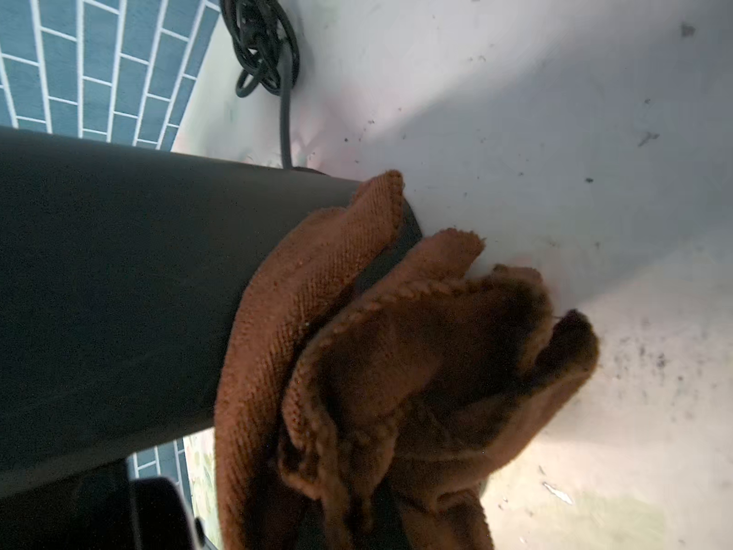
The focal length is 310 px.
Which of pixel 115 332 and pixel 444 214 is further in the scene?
pixel 444 214

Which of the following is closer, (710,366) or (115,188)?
(115,188)

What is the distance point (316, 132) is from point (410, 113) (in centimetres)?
9.6

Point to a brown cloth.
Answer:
[377, 356]

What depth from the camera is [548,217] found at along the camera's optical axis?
0.485 ft

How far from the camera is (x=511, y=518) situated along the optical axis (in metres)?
0.164

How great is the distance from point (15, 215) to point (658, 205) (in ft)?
0.673

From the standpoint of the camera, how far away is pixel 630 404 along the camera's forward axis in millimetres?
131

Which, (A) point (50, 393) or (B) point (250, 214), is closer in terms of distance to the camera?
(A) point (50, 393)

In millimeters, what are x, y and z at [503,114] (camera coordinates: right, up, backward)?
(66, 73, -159)

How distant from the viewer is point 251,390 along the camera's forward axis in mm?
72

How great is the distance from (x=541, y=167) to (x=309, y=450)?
0.483 feet

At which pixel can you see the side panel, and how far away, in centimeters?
(68,285), 7.6 centimeters

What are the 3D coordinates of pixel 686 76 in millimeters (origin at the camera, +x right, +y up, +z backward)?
(109, 64, -118)

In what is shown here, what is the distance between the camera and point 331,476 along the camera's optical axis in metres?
0.068

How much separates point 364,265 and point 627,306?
114 millimetres

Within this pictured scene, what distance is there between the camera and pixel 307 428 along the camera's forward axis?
0.069m

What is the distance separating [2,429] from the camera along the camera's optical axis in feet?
0.199

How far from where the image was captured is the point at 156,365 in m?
0.081
